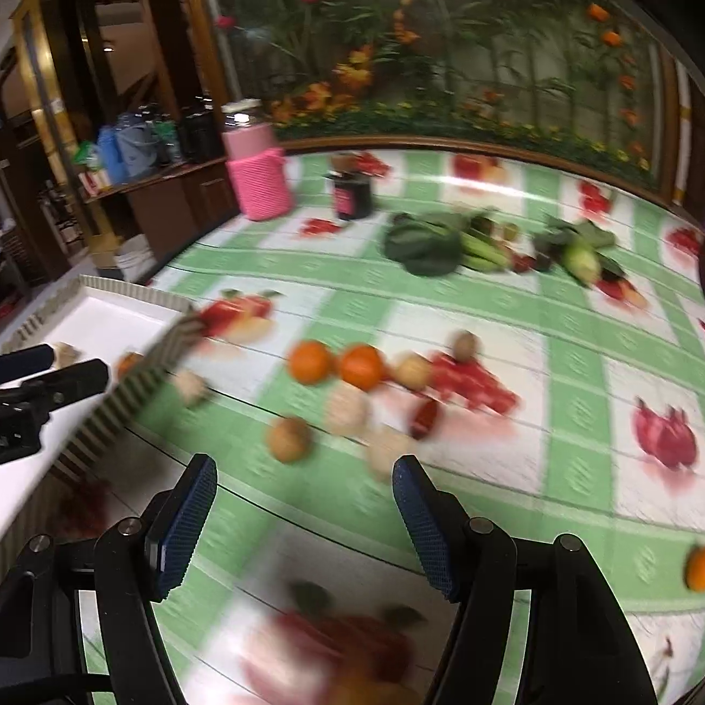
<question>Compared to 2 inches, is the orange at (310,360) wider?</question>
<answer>no</answer>
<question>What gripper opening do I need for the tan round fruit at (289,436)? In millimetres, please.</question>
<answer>26 millimetres</answer>
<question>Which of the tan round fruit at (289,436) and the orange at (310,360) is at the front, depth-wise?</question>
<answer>the tan round fruit</answer>
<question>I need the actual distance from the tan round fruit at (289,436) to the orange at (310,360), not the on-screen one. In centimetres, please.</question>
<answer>5.7 centimetres</answer>
